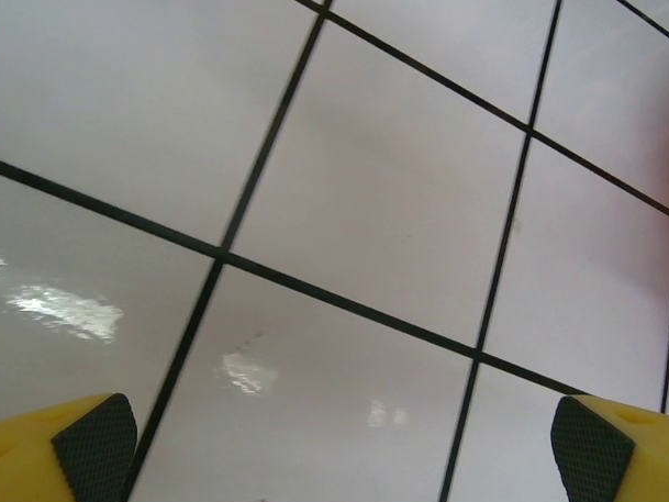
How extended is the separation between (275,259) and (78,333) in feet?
0.196

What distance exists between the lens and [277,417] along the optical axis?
134 millimetres

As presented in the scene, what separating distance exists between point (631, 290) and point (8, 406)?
0.768 ft

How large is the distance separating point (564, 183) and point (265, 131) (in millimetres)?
132

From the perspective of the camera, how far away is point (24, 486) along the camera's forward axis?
0.211ft

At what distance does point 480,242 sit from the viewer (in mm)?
170

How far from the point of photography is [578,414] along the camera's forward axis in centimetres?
8.5

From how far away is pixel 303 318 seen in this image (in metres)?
0.142

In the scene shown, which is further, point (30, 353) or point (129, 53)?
point (129, 53)

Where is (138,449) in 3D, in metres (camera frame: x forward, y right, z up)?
(0.120, -0.055, -0.056)

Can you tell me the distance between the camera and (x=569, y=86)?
0.201m

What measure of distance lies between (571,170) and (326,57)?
4.68 inches

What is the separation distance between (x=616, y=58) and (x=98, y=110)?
0.235 metres

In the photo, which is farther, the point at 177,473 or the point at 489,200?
the point at 489,200

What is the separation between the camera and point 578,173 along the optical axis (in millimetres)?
194

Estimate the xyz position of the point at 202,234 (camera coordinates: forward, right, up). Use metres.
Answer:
(0.136, -0.041, 0.005)

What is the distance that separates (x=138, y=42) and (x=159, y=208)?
0.055m

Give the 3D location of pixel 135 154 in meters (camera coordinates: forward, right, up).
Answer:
(0.133, -0.061, 0.030)

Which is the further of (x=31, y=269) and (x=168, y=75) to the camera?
(x=168, y=75)

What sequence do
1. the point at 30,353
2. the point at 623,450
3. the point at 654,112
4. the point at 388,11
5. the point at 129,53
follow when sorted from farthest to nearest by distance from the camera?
1. the point at 654,112
2. the point at 388,11
3. the point at 129,53
4. the point at 30,353
5. the point at 623,450

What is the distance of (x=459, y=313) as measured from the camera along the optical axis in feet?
0.530

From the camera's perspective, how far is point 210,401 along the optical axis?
5.05 inches

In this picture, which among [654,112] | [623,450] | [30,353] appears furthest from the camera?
[654,112]
